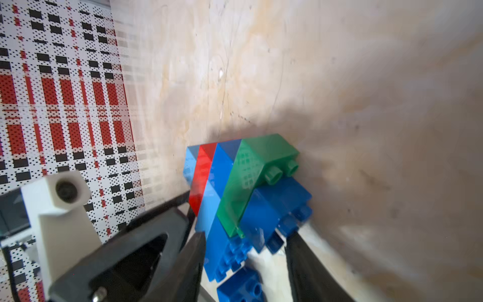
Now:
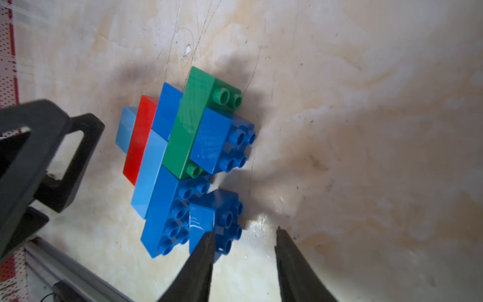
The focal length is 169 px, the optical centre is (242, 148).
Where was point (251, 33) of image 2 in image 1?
[272, 40]
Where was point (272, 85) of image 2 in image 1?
[302, 91]
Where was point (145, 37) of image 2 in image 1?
[190, 71]
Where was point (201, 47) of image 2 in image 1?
[230, 68]
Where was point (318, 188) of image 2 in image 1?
[377, 212]
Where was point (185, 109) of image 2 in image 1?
moved
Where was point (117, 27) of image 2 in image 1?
[173, 69]
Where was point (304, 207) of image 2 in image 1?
[361, 234]
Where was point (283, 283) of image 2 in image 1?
on the gripper
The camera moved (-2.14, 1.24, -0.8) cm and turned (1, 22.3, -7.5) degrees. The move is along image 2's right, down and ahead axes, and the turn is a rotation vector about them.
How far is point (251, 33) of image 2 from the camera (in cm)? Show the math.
In image 1: (272, 40)
Lens distortion: small, but non-square pixels can throw off triangulation
Depth by eye ~ 11.8 cm
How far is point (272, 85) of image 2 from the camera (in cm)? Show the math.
In image 1: (302, 91)
Lens distortion: small
With the camera's turn undone = (302, 91) rotated by (-1, -22.3, 7.5) degrees = (240, 101)
Shift in x = 240 - 272 = -32 px
Pixels from centre = 240 - 242 = -2 px
Depth = (focal length * move right - pixels from centre * move ahead) / shift = (169 * (-2.14) - (-2) * (-0.8)) / (-32) = (-361.66 - 1.6) / (-32) = -363.26 / (-32) = 11.4 cm
